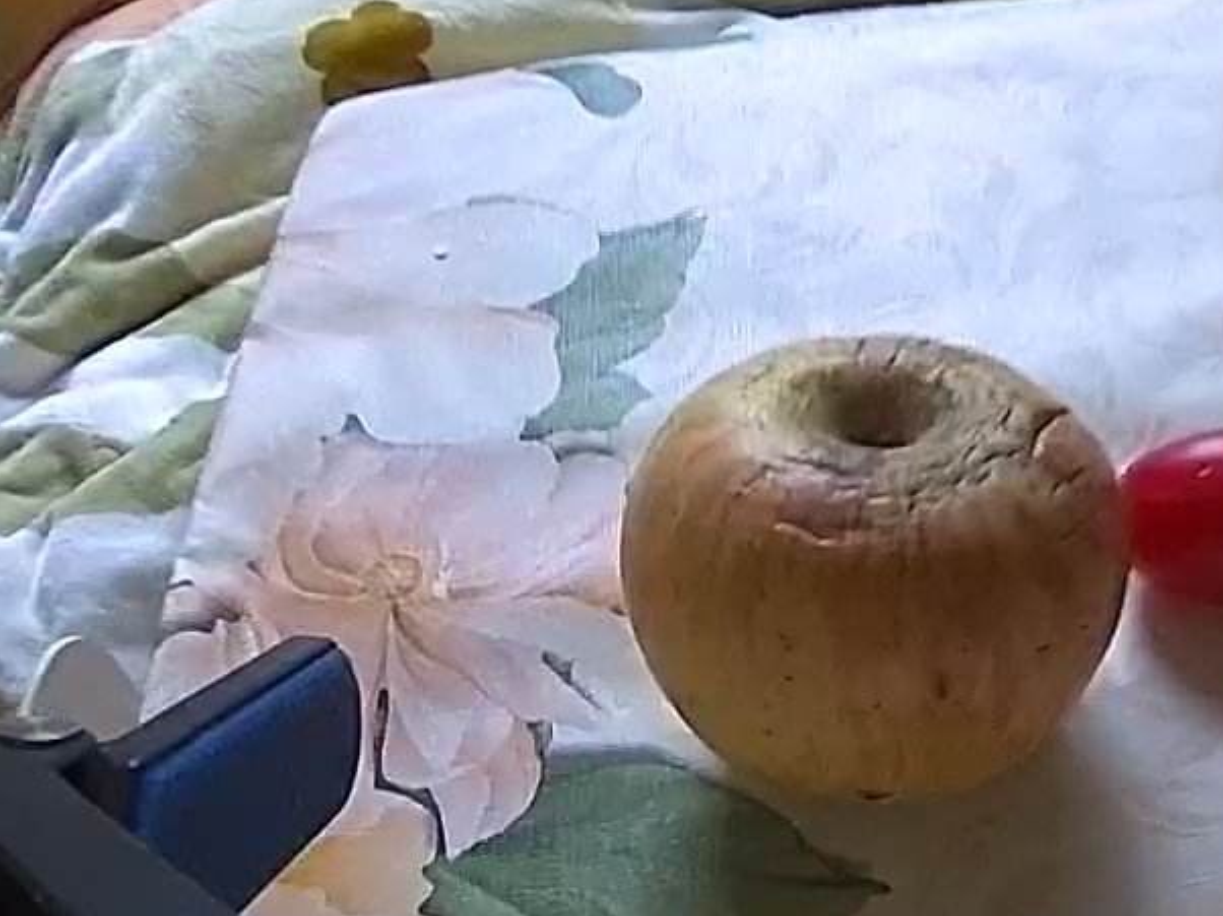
Which arrow key, left or right, moves a cursor on this image from the small red fruit at 1221,512 toward the wrinkled yellow-brown apple? -> Left.
Suppose the wrinkled yellow-brown apple gets nudged to the right in the picture; would it end up more centred? -> No.
If each half of the frame held a separate inventory, which half's inventory, right or left, would contain the small red fruit at 1221,512? -> Right.
